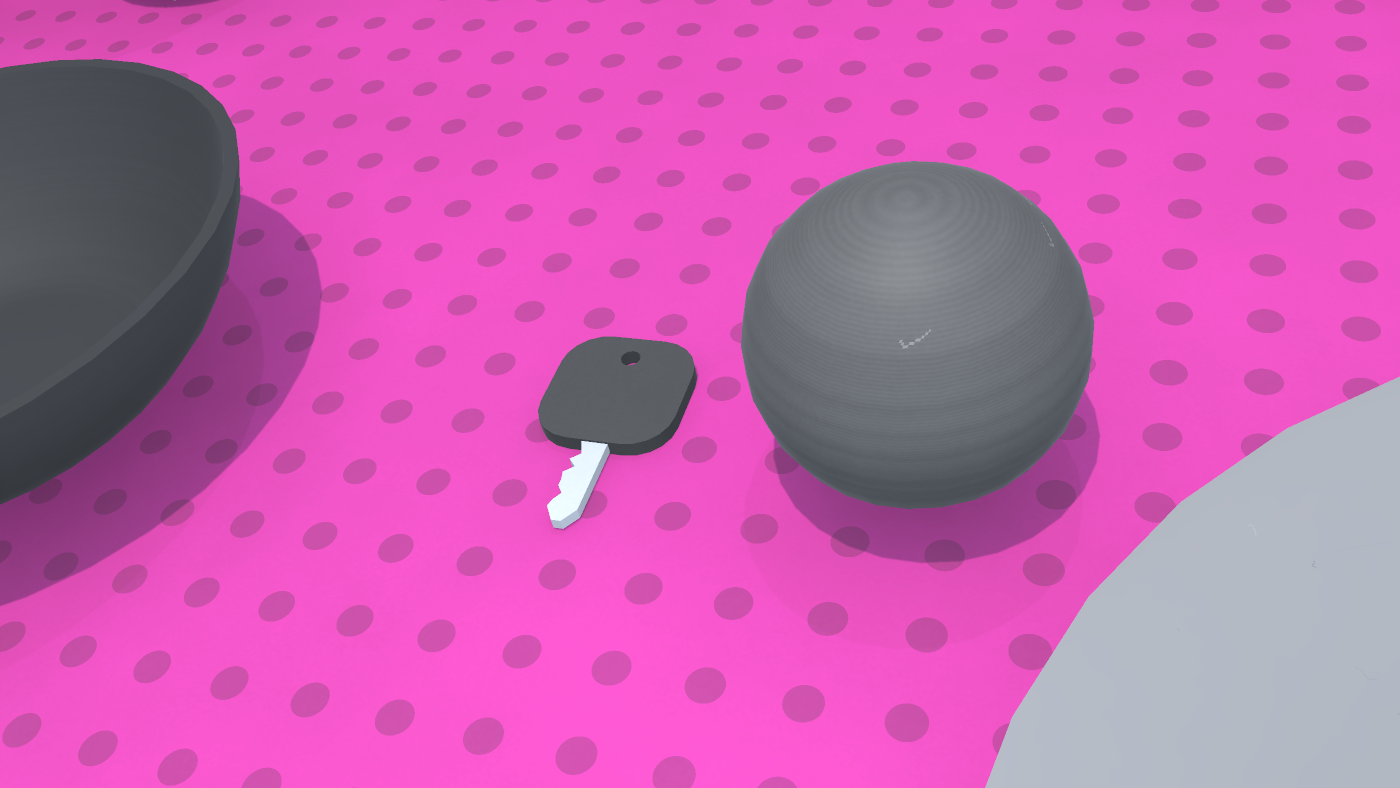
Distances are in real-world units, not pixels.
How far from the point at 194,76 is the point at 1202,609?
0.314 metres

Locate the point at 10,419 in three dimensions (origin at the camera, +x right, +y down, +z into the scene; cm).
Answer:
(-11.5, 0.4, 22.3)

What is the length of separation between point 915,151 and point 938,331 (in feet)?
0.399

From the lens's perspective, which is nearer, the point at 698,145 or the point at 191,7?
the point at 698,145

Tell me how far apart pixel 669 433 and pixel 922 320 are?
72mm

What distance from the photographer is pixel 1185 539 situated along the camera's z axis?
0.192 m

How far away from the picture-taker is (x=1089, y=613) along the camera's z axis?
0.607 ft

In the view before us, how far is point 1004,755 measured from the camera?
0.172 metres

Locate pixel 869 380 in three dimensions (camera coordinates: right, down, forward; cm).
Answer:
(2.5, -0.2, 19.5)

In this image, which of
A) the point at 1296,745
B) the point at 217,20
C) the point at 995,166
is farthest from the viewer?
the point at 217,20

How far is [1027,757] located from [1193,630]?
3.2 centimetres

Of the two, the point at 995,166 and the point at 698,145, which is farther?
the point at 698,145

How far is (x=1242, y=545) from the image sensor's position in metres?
0.192

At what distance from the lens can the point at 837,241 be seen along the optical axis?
200 mm

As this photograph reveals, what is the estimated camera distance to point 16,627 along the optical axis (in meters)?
0.244

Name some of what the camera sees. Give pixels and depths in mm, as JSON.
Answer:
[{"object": "key", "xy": [612, 409], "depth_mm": 255}]

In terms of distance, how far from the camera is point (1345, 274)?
0.835ft

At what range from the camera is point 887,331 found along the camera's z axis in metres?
0.193
